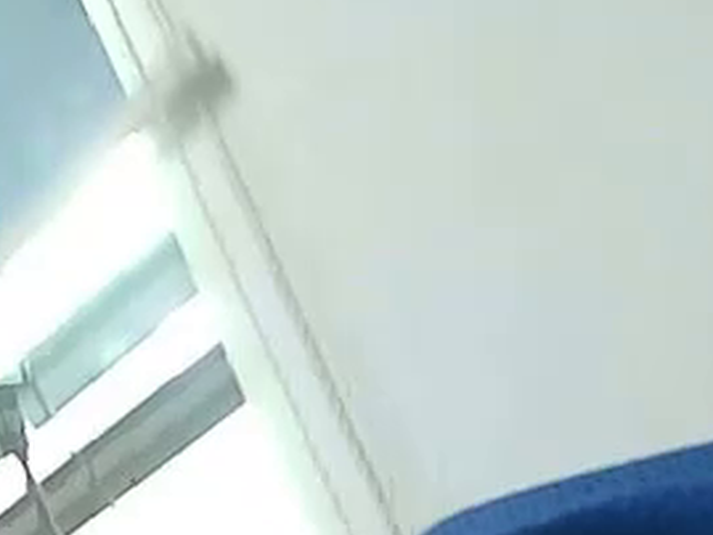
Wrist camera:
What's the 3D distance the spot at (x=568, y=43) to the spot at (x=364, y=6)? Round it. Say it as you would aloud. Twelve centimetres
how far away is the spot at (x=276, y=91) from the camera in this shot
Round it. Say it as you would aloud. Sixty-eight centimetres
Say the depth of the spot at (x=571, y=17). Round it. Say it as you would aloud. Sixty-two centimetres
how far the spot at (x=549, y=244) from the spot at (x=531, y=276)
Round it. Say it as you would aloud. Two centimetres
